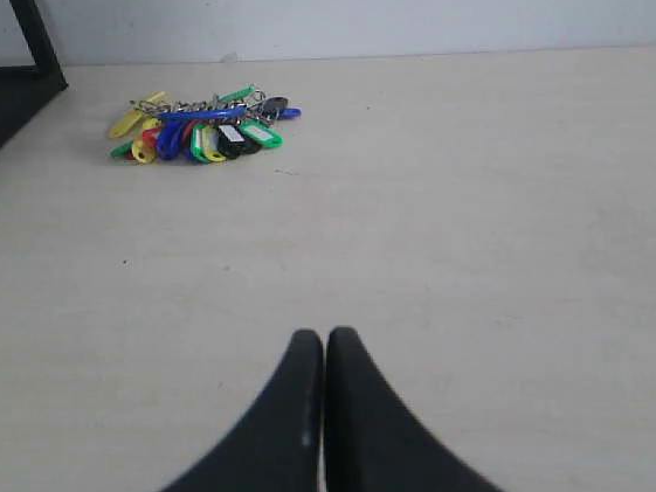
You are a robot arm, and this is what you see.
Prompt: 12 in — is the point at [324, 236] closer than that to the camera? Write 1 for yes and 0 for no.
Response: 0

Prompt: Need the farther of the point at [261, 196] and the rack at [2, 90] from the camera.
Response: the rack at [2, 90]

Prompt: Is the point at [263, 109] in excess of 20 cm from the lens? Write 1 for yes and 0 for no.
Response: 1

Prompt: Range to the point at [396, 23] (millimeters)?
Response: roughly 626 mm

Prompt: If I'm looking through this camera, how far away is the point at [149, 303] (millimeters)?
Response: roughly 378 mm

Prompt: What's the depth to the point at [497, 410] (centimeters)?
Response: roughly 29.7 cm

